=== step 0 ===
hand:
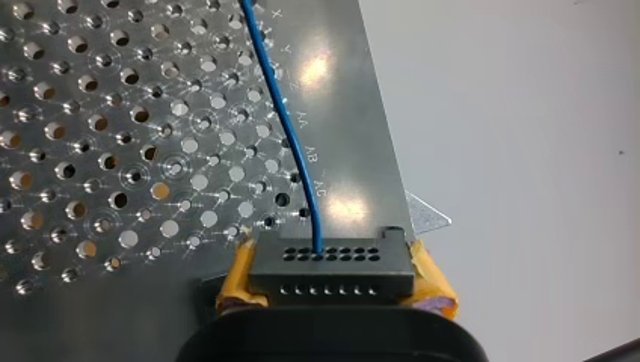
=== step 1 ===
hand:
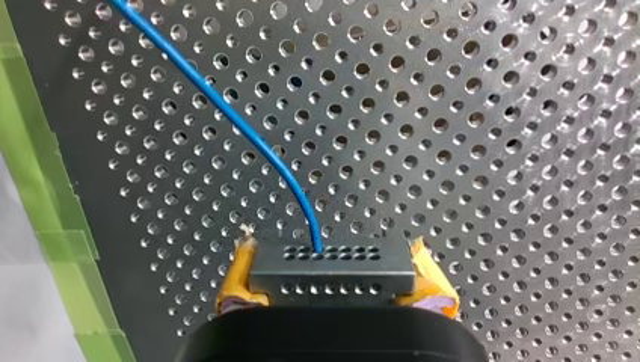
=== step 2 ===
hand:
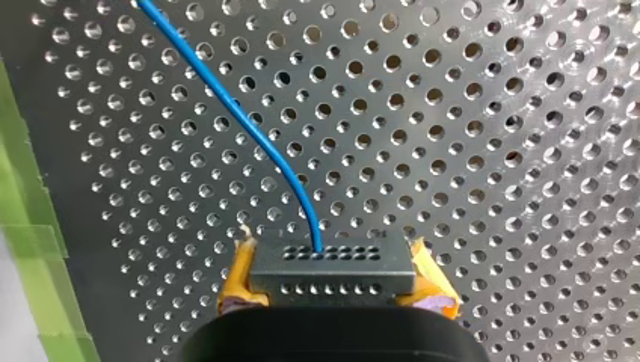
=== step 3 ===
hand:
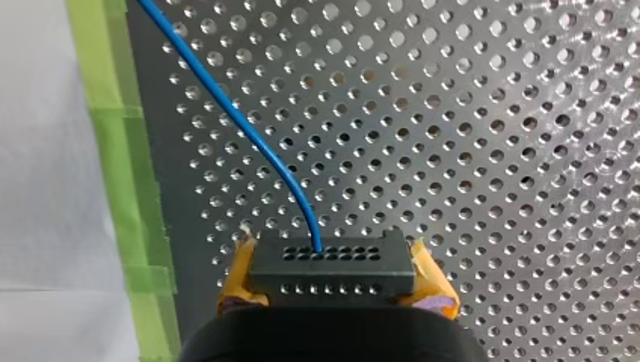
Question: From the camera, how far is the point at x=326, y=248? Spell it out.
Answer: five inches

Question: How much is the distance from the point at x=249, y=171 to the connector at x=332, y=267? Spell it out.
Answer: nine inches

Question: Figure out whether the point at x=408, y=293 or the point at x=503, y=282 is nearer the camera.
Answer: the point at x=408, y=293

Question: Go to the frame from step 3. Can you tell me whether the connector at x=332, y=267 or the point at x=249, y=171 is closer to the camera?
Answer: the connector at x=332, y=267

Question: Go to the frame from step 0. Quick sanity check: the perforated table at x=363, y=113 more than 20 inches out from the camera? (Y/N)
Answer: N

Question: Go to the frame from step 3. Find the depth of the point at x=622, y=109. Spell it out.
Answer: eleven inches

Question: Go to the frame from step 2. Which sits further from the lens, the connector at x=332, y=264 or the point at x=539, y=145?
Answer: the point at x=539, y=145

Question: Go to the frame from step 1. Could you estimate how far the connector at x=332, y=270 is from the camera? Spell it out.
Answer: four inches

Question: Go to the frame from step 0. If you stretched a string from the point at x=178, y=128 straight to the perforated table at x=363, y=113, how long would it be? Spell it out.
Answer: four inches

